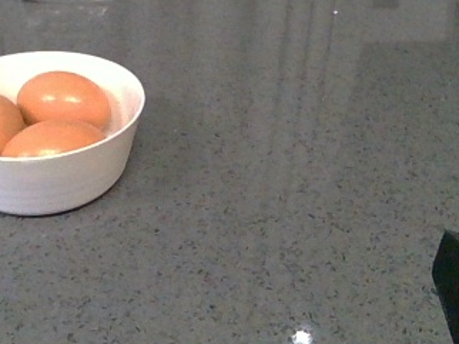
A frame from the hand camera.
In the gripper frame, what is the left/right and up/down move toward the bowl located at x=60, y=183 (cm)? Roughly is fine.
5 centimetres to the left / 9 centimetres down.

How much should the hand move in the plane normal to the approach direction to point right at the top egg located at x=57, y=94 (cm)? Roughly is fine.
6 centimetres to the left / 8 centimetres down.

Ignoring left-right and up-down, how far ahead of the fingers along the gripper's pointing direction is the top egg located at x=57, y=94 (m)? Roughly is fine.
0.21 metres.

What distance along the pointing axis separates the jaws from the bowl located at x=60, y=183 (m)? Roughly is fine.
0.15 metres.

